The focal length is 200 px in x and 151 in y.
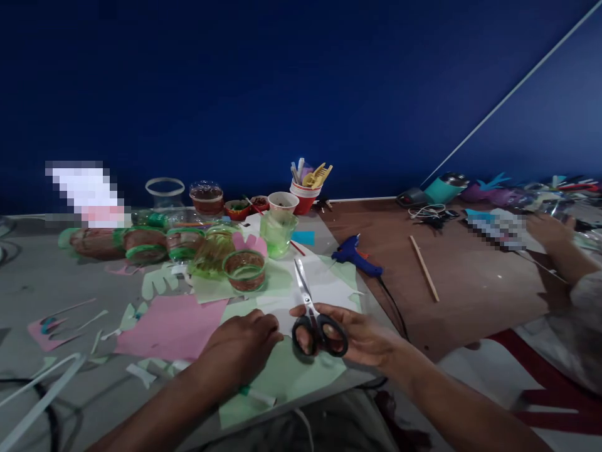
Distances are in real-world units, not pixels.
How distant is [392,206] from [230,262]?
558mm

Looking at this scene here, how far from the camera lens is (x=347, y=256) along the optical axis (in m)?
0.431

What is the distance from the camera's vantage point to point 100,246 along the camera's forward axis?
1.075 feet

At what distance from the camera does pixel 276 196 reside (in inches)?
19.61

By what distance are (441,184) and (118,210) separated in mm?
850

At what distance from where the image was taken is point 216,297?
0.323 metres

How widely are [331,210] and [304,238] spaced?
16.2 cm

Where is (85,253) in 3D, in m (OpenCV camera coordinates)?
(-0.360, 0.062, 0.325)

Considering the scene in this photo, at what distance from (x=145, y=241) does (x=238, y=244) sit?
188 millimetres

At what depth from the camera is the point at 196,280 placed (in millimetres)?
332

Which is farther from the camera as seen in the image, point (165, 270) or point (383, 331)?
point (165, 270)

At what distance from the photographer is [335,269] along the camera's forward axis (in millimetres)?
416

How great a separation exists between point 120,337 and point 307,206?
46.5 cm

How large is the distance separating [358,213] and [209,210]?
1.334ft

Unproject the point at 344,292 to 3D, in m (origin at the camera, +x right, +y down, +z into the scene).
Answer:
(0.081, 0.165, 0.374)

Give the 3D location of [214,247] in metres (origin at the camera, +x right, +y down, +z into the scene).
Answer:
(-0.146, 0.048, 0.334)

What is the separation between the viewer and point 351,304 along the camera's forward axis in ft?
1.166

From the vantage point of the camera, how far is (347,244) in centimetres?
45.7

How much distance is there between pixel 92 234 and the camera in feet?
1.069
